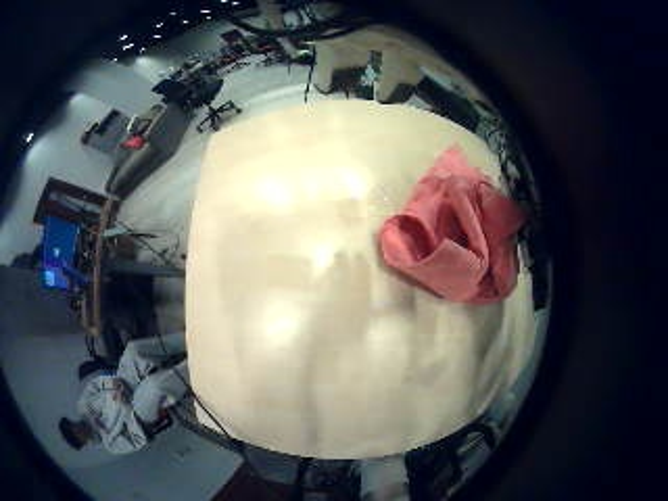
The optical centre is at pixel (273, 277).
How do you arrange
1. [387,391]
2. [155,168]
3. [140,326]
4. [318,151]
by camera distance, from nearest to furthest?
[387,391], [318,151], [140,326], [155,168]

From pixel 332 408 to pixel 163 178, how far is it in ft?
9.431

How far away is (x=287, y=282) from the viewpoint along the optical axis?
0.222 metres

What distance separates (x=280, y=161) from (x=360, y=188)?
0.487 feet

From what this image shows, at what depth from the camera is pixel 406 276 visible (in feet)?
0.546

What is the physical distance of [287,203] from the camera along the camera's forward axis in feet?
0.762

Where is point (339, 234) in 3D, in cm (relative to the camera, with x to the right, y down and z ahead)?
(9.1, -6.0, 20.2)

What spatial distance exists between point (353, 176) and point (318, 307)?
0.685 ft

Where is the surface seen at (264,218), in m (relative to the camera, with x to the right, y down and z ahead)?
(-0.015, -0.097, 0.244)

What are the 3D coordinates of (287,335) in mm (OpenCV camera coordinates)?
(20, 82, 215)

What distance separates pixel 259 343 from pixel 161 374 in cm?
90.7

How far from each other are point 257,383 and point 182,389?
2.865ft

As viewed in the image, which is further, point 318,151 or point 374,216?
point 318,151

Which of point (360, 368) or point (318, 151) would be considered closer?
point (360, 368)

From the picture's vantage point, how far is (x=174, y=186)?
1607 mm

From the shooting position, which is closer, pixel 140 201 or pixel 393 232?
pixel 393 232

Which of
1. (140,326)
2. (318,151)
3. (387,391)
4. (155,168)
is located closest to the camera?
(387,391)

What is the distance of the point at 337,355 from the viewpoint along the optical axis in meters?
0.190

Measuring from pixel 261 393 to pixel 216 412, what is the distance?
0.138m

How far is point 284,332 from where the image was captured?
216 mm

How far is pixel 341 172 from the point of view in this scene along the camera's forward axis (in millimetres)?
206

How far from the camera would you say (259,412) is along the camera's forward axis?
21.8cm

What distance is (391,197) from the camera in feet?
0.583
